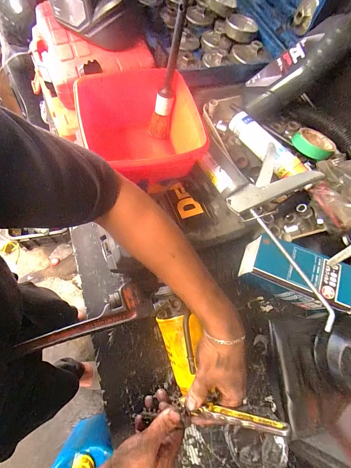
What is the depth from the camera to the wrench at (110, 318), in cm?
43.5
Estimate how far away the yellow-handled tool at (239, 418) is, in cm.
28.6
